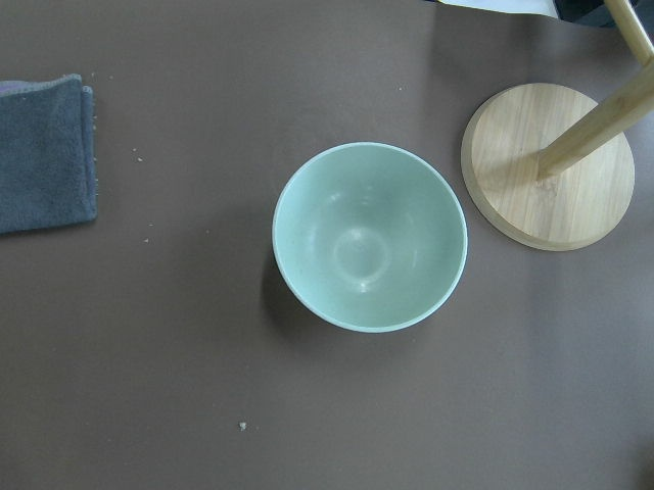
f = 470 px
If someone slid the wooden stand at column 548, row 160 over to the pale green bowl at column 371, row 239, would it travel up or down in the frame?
Down.
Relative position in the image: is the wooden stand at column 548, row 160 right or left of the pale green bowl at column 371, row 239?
Right.
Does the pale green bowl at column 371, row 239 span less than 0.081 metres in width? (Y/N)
N.
